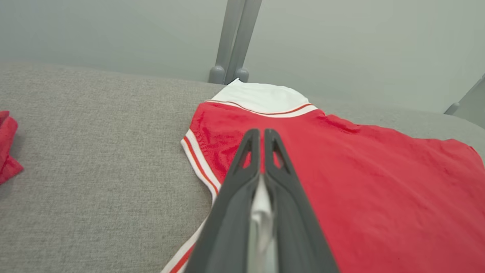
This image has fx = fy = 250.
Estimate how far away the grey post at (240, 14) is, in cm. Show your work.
Actual size ≈ 7.8 cm
Opposite edges: (225, 11), (256, 18)
Size in pixels = √((256 − 225)² + (18 − 11)²) = 32 px
Depth = focal length × actual size / size in pixels = 250 × 7.8 / 32 = 60.9 cm
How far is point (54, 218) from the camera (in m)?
0.17
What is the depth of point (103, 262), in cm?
15.7
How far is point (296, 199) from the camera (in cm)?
7.2
